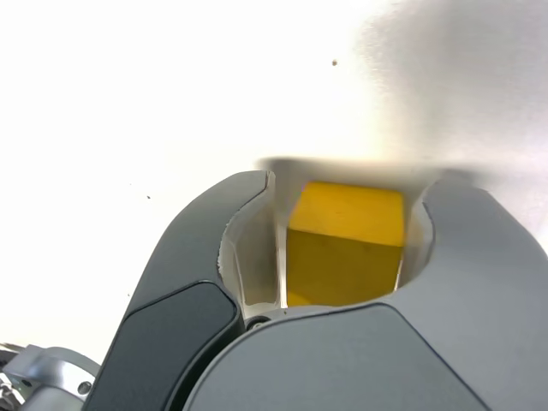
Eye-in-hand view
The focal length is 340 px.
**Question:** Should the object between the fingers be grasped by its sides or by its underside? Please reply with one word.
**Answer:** Sides

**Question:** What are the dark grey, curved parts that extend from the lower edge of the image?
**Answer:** They appear to be the fingers of a gripper.

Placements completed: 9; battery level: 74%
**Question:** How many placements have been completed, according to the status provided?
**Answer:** According to the status, 9 placements have been completed.

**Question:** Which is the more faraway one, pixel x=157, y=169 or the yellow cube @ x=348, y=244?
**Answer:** pixel x=157, y=169

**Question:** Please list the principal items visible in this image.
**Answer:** Yellow block, grey gripper, pale surface

